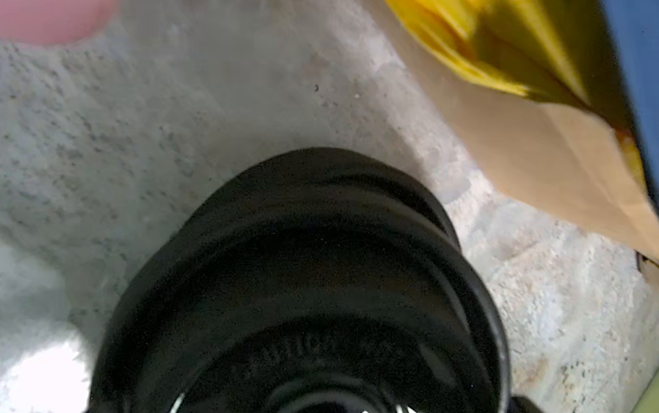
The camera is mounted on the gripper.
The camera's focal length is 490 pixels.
Of the surface at (55, 338) and the surface at (229, 338), the camera is closer to the surface at (229, 338).
By my estimate, the surface at (20, 206) is 0.10 m from the camera.
In camera coordinates, the surface at (134, 222) has a depth of 0.11 m.
By my estimate, the surface at (442, 48) is 0.09 m from the camera.
distance from the surface at (20, 404) to the surface at (134, 222) is roughly 0.04 m
The direct distance between the surface at (55, 338) and the surface at (133, 231) works out to 0.03 m.
